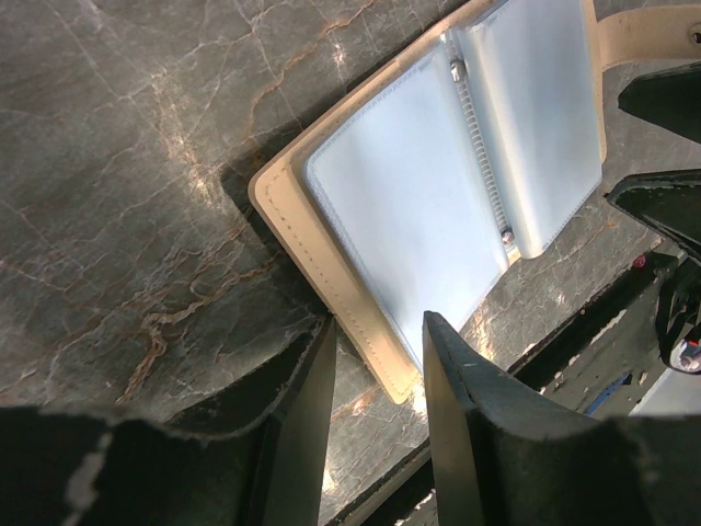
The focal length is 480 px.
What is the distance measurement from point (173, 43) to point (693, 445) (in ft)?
0.37

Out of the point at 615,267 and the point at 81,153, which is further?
the point at 615,267

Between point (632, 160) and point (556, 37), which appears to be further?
point (632, 160)

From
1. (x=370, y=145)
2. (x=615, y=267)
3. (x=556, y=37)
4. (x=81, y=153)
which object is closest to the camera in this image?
(x=81, y=153)

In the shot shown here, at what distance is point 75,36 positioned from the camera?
95mm

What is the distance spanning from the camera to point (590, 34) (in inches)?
7.05

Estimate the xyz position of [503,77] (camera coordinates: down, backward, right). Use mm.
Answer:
(-60, -151, 50)

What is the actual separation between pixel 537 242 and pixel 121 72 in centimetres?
15.4

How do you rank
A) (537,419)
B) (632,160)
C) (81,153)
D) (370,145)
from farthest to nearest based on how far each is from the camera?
(632,160), (370,145), (81,153), (537,419)

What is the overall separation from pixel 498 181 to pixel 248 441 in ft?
0.46

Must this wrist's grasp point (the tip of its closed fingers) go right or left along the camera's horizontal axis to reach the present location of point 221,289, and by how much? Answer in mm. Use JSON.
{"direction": "left", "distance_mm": 43}

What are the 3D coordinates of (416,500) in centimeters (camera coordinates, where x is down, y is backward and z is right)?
(11.0, -21.8, 3.1)

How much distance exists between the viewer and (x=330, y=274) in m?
0.14

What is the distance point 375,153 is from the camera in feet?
0.43

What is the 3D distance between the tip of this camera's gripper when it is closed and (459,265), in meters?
0.04

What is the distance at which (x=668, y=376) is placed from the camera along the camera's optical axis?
0.40 metres

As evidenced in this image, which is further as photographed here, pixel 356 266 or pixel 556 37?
pixel 556 37

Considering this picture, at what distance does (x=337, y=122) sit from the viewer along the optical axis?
12.8 cm

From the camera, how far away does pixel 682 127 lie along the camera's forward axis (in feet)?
0.60

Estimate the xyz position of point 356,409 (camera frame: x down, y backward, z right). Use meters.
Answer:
(0.053, -0.173, 0.002)

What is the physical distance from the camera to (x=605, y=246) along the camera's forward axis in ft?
0.84

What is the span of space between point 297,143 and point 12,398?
8.6 centimetres

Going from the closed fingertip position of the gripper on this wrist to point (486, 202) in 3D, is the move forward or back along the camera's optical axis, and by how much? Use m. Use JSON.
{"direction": "forward", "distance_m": 0.021}

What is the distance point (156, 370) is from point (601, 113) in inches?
7.73

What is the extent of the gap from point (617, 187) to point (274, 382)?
0.437 feet

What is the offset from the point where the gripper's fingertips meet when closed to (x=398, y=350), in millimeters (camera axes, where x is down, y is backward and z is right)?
(11, -13, 8)

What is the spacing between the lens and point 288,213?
12.2cm
